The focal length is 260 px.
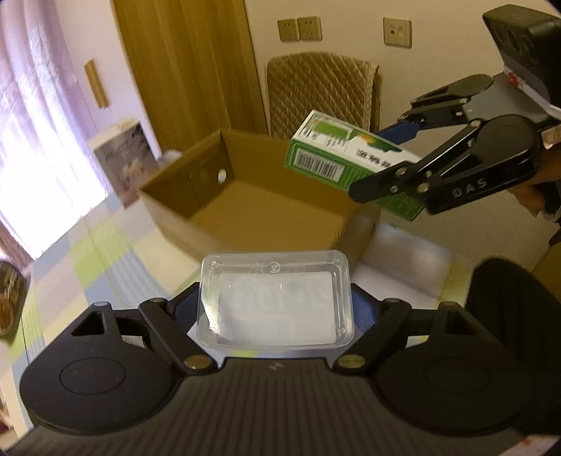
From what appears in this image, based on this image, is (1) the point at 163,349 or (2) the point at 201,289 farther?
(2) the point at 201,289

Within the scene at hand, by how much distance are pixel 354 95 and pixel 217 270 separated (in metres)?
0.742

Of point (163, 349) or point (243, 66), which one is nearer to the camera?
point (163, 349)

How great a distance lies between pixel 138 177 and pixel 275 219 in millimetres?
362

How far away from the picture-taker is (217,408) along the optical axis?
4.4 cm

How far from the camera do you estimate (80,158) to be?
1.111 metres

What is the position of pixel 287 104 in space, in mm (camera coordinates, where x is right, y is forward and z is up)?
(40, 871, 428)

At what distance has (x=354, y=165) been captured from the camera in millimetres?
174

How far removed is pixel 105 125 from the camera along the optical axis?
3.206ft

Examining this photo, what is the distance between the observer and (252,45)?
2.784 ft

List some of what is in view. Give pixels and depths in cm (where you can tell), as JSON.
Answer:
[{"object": "open brown cardboard box", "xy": [281, 207], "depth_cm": 49.8}, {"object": "clear rectangular plastic container", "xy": [275, 298]}, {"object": "checked table", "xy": [88, 253], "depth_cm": 48.3}]

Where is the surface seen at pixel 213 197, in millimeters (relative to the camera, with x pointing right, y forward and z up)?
(-133, 542, 55)

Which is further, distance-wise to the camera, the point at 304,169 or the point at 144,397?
the point at 304,169

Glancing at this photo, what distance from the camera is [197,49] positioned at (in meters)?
0.682

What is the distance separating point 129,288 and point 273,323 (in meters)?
0.386

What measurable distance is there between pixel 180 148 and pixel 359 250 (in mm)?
682

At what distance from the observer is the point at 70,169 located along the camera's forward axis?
108.8 centimetres

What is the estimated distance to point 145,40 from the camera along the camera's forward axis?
53.8 centimetres
